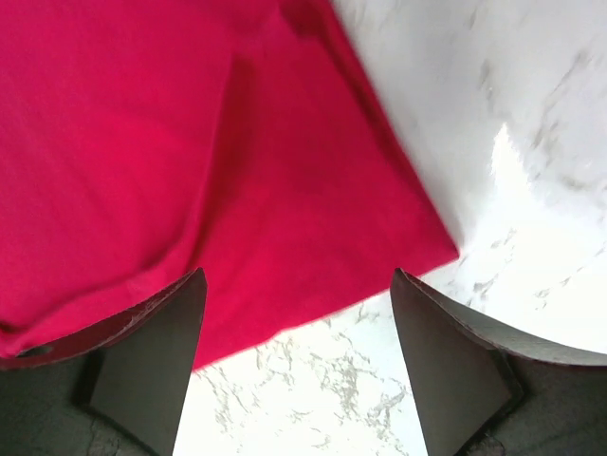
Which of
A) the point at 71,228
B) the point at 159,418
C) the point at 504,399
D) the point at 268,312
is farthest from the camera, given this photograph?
the point at 71,228

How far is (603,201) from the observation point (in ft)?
0.499

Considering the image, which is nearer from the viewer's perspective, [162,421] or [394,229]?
[162,421]

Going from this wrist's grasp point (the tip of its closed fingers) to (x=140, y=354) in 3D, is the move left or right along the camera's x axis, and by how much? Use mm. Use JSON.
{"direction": "left", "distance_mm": 37}

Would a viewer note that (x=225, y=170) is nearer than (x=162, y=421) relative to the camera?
No

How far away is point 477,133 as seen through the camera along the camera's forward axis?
157 mm

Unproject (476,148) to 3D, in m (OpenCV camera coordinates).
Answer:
(0.076, -0.035, 0.159)

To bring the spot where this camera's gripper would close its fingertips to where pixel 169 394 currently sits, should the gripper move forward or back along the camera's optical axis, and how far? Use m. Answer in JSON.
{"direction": "back", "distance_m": 0.041}

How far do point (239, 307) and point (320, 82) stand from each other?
0.146 metres

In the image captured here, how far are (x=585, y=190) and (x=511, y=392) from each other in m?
0.128

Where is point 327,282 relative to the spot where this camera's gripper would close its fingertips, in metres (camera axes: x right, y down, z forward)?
(0.017, 0.010, 0.061)

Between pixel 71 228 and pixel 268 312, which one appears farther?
pixel 71 228

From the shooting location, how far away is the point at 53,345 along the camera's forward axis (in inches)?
3.15

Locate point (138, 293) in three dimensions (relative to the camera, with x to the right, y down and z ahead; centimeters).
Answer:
(-11.7, 4.6, 26.5)

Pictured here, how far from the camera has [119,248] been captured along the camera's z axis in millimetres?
254

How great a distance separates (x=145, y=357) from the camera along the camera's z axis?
3.65 inches

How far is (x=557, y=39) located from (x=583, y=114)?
1.20 inches

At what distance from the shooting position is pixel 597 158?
14.7 centimetres

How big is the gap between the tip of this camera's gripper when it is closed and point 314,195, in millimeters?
58

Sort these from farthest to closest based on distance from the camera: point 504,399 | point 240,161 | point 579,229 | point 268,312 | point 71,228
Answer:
point 71,228 > point 268,312 > point 240,161 > point 579,229 > point 504,399

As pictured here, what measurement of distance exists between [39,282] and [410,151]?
30.2 centimetres

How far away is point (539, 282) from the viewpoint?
0.174 m

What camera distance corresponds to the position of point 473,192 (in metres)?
0.167

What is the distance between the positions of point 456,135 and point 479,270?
0.067 m

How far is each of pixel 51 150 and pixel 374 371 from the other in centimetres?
24.8

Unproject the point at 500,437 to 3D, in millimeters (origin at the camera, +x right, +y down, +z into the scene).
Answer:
(38, 40, 70)

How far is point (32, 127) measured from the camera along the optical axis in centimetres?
23.3
